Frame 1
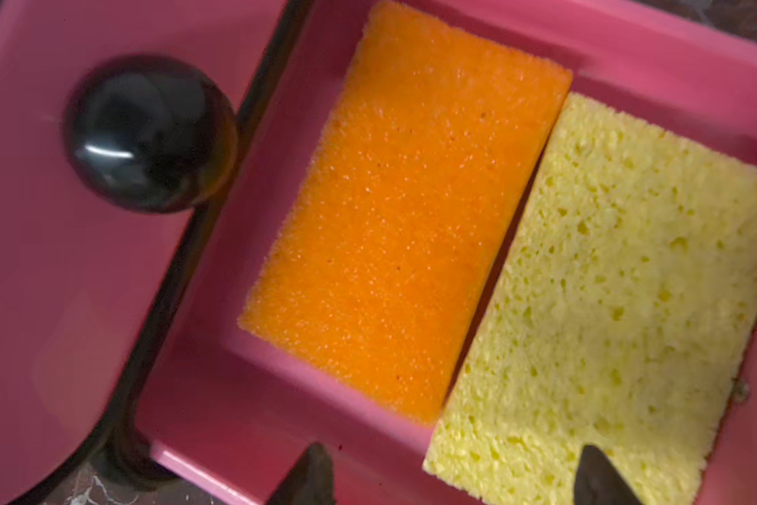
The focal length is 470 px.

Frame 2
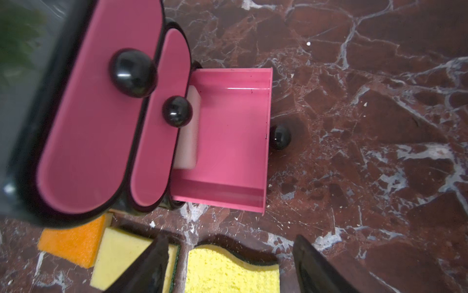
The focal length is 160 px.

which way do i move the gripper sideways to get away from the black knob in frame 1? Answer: Right.
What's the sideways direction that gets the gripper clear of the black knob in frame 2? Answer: Right.
